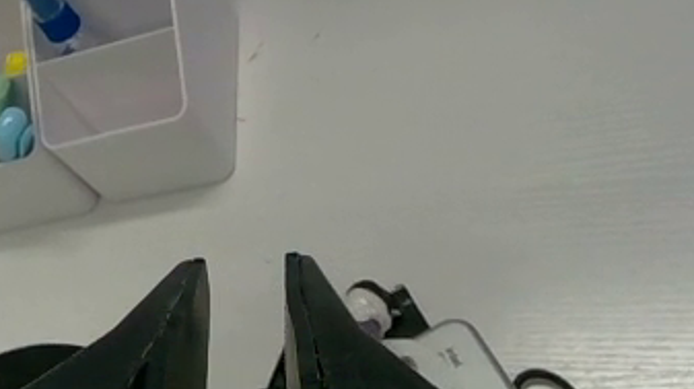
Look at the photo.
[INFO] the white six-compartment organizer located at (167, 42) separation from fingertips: 13 in
